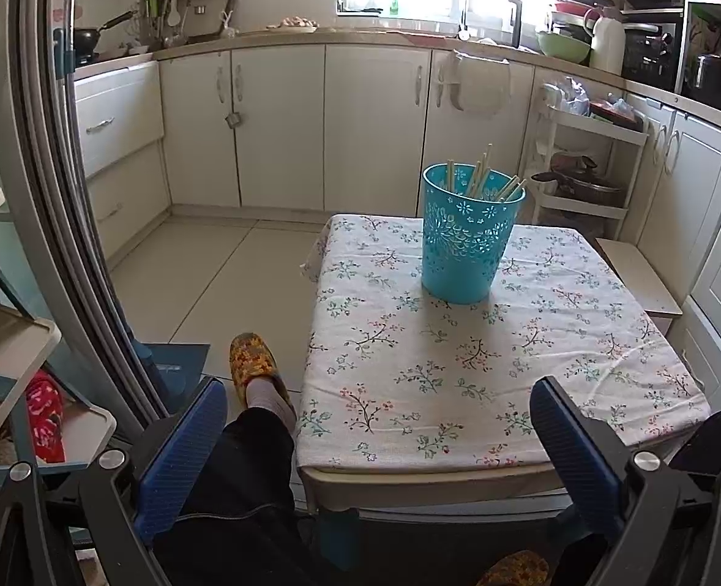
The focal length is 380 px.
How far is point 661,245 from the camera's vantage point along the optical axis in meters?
0.857

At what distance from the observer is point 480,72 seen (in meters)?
0.975

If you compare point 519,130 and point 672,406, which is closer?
point 672,406

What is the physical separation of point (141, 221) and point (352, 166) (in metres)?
0.913

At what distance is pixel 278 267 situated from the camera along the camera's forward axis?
4.318 ft

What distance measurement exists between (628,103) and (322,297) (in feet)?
4.265

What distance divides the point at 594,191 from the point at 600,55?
0.585 m

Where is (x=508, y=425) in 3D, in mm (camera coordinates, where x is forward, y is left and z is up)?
(335, -145, -132)

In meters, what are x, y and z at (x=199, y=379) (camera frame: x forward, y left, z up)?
(0.889, 0.414, -0.225)

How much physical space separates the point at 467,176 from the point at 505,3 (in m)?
1.554

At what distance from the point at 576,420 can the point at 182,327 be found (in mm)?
1137

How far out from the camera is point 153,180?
4.541 ft

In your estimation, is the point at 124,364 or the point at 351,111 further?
the point at 351,111

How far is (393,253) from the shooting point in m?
0.588

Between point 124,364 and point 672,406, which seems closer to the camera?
point 672,406

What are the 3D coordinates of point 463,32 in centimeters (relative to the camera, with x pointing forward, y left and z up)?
(128.0, -43.2, 111.1)

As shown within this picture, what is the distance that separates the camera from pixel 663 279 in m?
0.843

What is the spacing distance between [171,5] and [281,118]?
1005 millimetres

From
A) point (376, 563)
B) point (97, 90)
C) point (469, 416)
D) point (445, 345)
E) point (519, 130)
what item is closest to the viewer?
point (469, 416)

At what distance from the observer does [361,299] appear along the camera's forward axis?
0.494m

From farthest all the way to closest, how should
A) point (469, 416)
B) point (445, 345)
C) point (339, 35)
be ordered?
point (339, 35) > point (445, 345) > point (469, 416)

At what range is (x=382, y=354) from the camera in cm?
41.6

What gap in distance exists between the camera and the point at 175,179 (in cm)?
148.1
